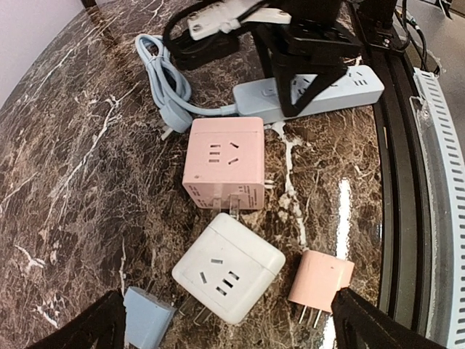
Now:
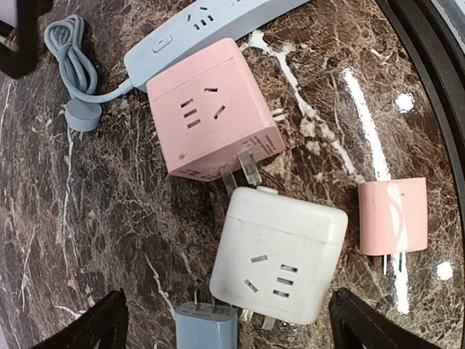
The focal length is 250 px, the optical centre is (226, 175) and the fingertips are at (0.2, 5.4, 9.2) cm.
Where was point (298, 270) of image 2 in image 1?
[239, 279]
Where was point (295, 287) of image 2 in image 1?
[232, 290]
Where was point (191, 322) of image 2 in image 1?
[138, 299]
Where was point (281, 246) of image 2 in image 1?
[235, 259]
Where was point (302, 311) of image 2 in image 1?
[230, 310]
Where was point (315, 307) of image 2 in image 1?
[240, 311]
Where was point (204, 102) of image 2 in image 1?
[226, 151]
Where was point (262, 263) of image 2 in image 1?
[217, 265]
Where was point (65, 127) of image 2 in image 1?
[106, 114]
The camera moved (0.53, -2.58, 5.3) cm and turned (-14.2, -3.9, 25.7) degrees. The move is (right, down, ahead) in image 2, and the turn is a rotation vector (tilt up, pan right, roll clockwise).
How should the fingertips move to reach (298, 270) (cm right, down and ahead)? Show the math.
Same point in image 1: (239, 279)
Lens distortion: large, but it mostly cancels out here
With the camera's turn undone = (239, 279) rotated by (14.2, 3.9, -25.7) degrees = (283, 196)
Disparity in y = 196 − 270 = -74 px
Pixels from centre = 196 − 175 = 21 px
Depth = (focal length × move down − pixels from centre × move ahead) / disparity = (250 × (-2.58) − 21 × 5.3) / (-74) = (-645 − 111.3) / (-74) = -756.3 / (-74) = 10.2 cm
Right of the camera ≈ 3.2 cm
Down from the camera ≈ 4.2 cm
From the fingertips = (right, down, depth) − fingertips = (3.2, 4.2, 10.2) − (0.2, 5.4, 9.2) = (3.0, -1.2, 1.0) cm
Is that point where the fingertips would close? maybe
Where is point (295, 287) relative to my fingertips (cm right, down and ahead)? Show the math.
Same point in image 1: (232, 290)
Lens distortion: large, but it mostly cancels out here
With the camera's turn undone = (232, 290) rotated by (14.2, 3.9, -25.7) degrees = (281, 208)
Disparity in y = 208 − 287 = -79 px
Pixels from centre = 208 − 175 = 33 px
Depth = (focal length × move down − pixels from centre × move ahead) / disparity = (250 × (-2.58) − 33 × 5.3) / (-79) = (-645 − 174.9) / (-79) = -819.9 / (-79) = 10.4 cm
Right of the camera ≈ 3.2 cm
Down from the camera ≈ 5.1 cm
From the fingertips = (right, down, depth) − fingertips = (3.2, 5.1, 10.4) − (0.2, 5.4, 9.2) = (3.0, -0.3, 1.2) cm
Is that point where the fingertips would close? maybe
